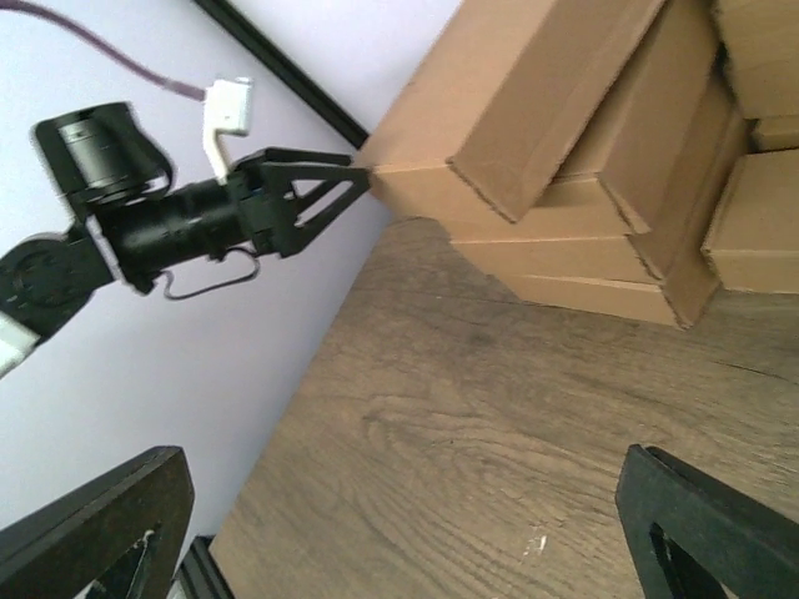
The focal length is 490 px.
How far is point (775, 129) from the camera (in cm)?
37.9
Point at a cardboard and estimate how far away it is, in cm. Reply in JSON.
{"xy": [775, 134], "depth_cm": 37.9}
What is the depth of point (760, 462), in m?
0.322
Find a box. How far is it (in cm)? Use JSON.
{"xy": [753, 237], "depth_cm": 34.8}
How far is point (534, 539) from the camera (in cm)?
40.1
